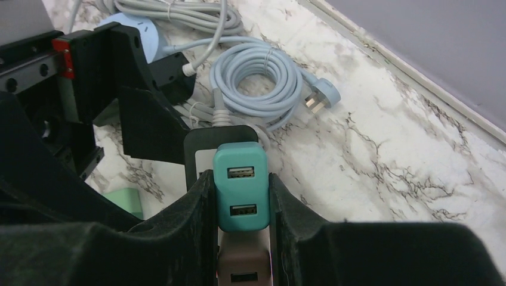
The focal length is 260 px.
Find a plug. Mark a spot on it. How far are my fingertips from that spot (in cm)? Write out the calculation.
Where the fingertips would meet: at (245, 177), depth ≈ 14.9 cm
Plug: at (239, 160), depth ≈ 12.0 cm
Forward = object depth - fingertip depth = 12.0 - 14.9 = -2.9 cm
Right of the fingertips ≈ -0.2 cm
Down from the fingertips ≈ -1.1 cm
Straight-line distance = √(forward² + right² + down²) = √((-2.9)² + (-0.2)² + (-1.1)²) = 3.1 cm
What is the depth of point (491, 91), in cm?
28.7
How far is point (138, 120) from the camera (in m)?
0.197
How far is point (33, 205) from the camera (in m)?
0.089
